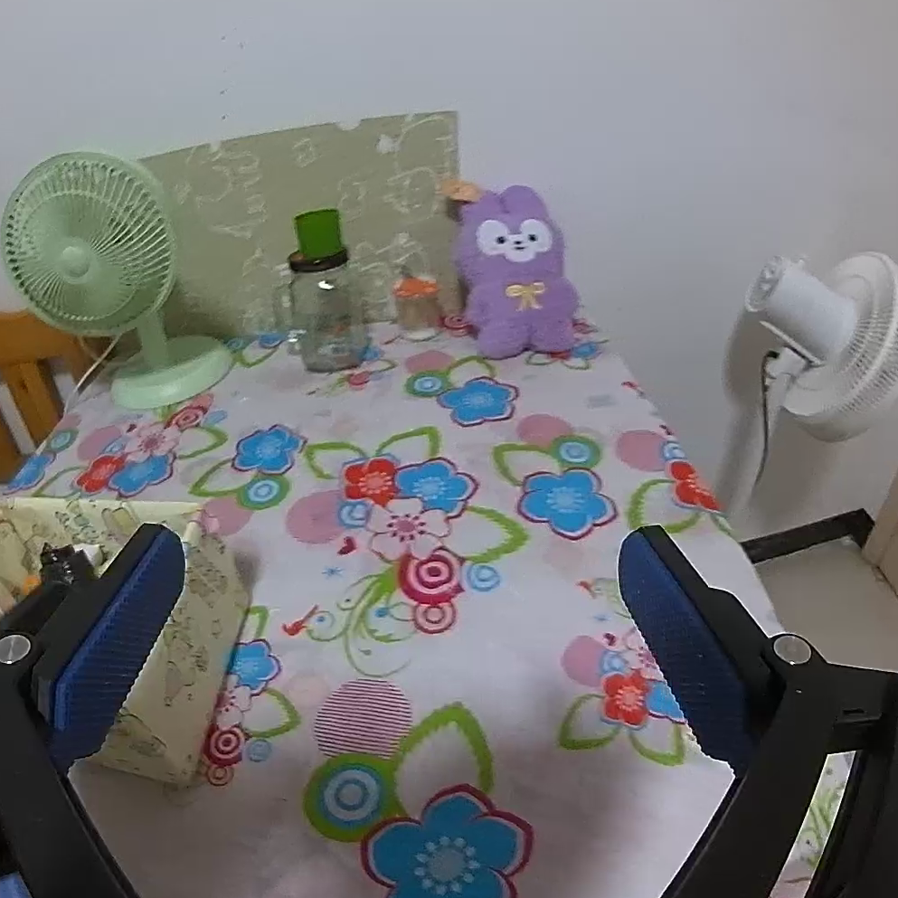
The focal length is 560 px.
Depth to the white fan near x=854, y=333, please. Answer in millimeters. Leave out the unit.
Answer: 560
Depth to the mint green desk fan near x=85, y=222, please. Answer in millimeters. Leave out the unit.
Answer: 482
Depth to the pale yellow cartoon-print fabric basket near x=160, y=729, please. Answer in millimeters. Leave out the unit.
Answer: 218
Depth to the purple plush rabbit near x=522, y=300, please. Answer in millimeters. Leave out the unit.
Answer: 620
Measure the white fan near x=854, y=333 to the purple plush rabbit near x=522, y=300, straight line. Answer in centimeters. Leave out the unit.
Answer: 47.2
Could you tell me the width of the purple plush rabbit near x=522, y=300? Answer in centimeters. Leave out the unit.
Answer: 11.9
